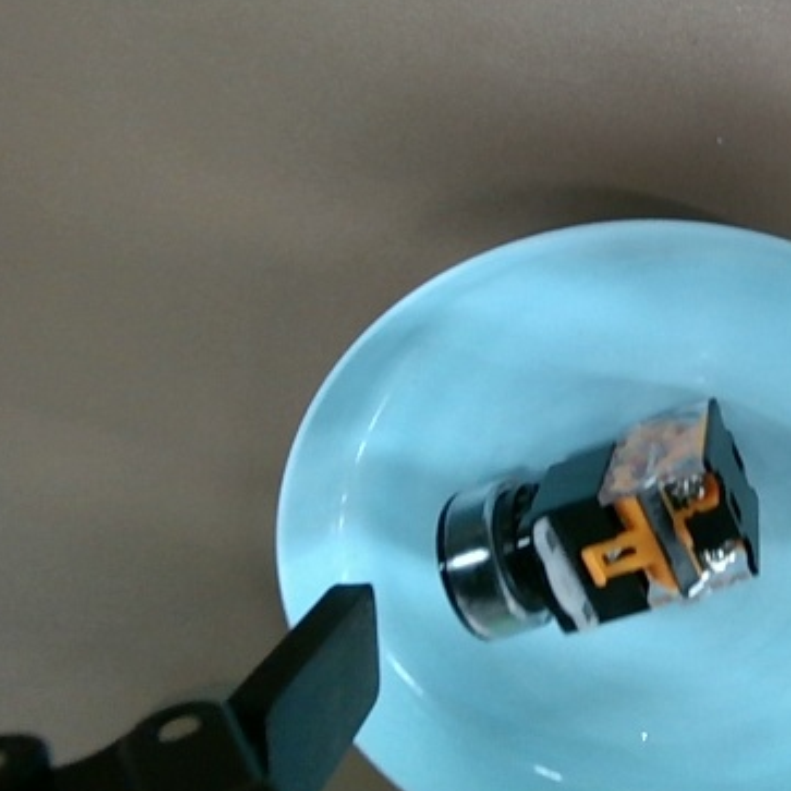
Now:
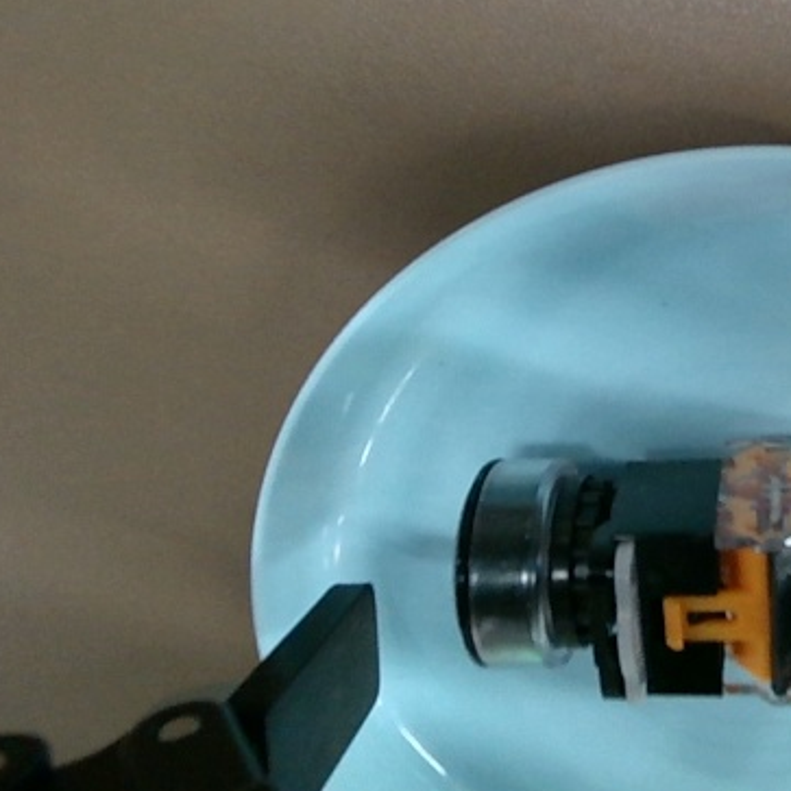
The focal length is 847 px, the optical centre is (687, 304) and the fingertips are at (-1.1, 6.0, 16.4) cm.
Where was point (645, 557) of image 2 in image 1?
[558, 525]
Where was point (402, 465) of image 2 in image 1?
[398, 436]
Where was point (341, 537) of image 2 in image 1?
[347, 510]
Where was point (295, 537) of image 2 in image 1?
[311, 512]
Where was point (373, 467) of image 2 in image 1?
[374, 443]
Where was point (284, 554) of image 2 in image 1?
[303, 526]
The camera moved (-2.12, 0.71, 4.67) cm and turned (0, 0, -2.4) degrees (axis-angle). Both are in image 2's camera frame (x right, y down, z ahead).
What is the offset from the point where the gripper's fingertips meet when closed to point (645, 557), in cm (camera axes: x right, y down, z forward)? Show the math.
In image 1: (558, 525)
Lens distortion: small
With the camera's turn undone = (558, 525) rotated by (0, 0, 2.4) degrees = (549, 519)
Shift in x = 549 - 645 = -96 px
Pixels from centre = 549 - 687 = -138 px
Depth = (focal length · move right - pixels from centre · move ahead) / shift = (847 · (-2.12) - (-138) · 4.67) / (-96) = (-1795.64 - (-644.46)) / (-96) = -1151.18 / (-96) = 12.0 cm
Right of the camera = (x - centre x) · depth / focal length = (645 - 687) · 12.0 / 847 = -0.6 cm
Down from the camera = (y - centre y) · depth / focal length = (557 - 304) · 12.0 / 847 = 3.6 cm
From the fingertips = (right, down, depth) - fingertips = (-0.6, 3.6, 12.0) - (-1.1, 6.0, 16.4) = (0.5, -2.4, -4.4) cm
Is that point where the fingertips would close? no
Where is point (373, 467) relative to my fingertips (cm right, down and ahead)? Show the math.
In image 1: (374, 443)
Lens distortion: too large to triangulate
Estimated depth ≈ 15.5 cm
Right of the camera = (x - centre x) · depth / focal length = (373 - 687) · 15.5 / 847 = -5.7 cm
Down from the camera = (y - centre y) · depth / focal length = (467 - 304) · 15.5 / 847 = 3.0 cm
From the fingertips = (right, down, depth) - fingertips = (-5.7, 3.0, 15.5) - (-1.1, 6.0, 16.4) = (-4.6, -3.0, -0.9) cm
Is that point where the fingertips would close? no
